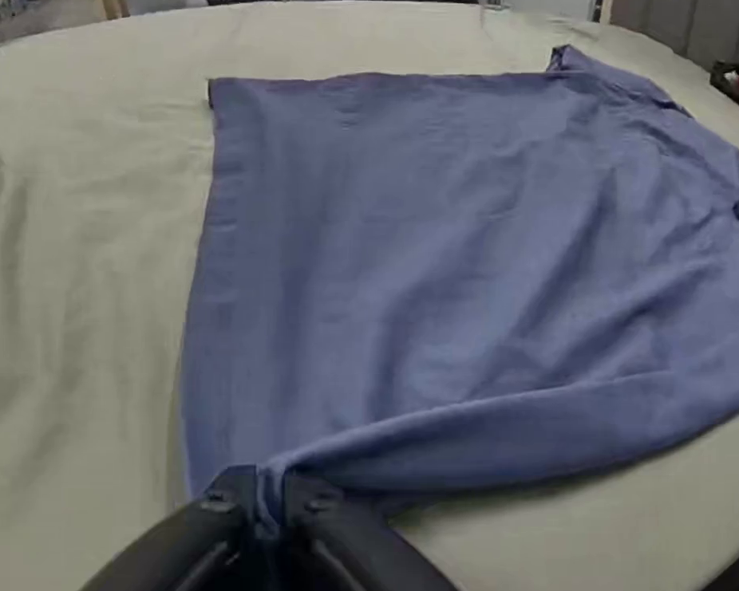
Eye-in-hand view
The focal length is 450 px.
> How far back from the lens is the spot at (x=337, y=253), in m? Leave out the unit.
0.252
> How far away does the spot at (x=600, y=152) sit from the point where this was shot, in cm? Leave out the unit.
37.6
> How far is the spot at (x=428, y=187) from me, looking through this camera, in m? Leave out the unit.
0.303
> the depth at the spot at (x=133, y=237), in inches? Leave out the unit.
9.6
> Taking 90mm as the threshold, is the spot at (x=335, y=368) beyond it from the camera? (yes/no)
yes
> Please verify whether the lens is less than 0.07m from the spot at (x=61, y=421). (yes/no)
no
